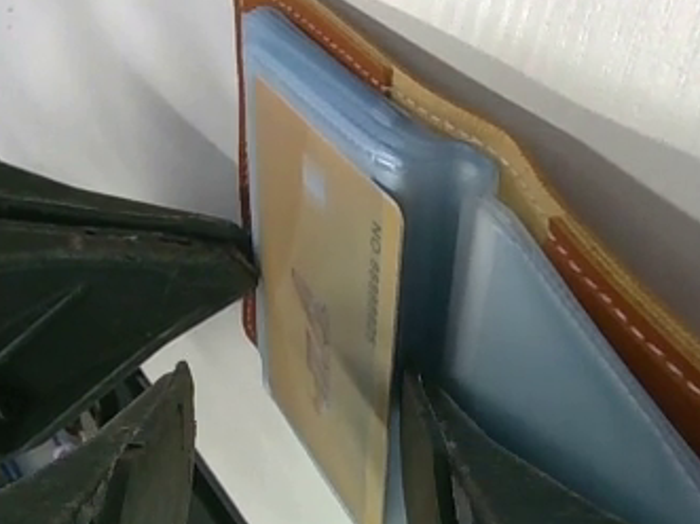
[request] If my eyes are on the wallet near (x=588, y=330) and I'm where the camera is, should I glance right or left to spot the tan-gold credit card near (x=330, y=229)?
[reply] left
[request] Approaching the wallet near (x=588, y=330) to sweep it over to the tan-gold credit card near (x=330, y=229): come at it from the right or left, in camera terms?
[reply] right
